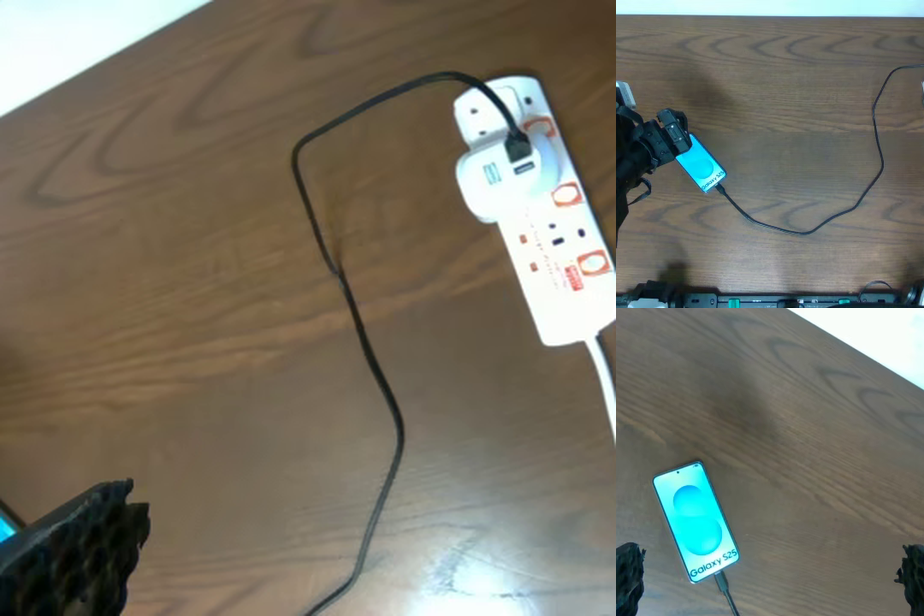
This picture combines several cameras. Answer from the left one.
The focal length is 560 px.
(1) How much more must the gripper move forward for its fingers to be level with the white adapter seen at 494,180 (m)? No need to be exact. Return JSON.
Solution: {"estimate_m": 0.31}
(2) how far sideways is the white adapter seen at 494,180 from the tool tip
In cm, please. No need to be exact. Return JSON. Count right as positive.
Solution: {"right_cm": 7}
